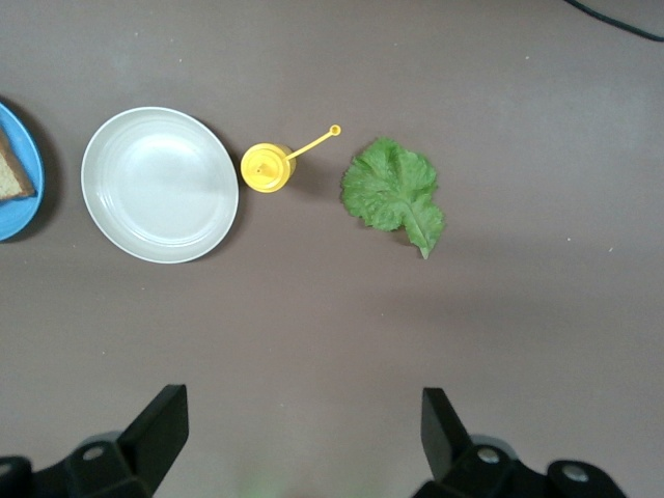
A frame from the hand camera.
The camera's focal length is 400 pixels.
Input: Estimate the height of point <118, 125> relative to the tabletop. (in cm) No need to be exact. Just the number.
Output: 2
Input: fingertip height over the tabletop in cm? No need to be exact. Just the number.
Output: 40
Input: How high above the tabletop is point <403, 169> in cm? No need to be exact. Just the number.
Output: 2
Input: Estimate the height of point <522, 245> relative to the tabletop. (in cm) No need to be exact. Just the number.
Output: 0
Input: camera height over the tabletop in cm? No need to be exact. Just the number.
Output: 54
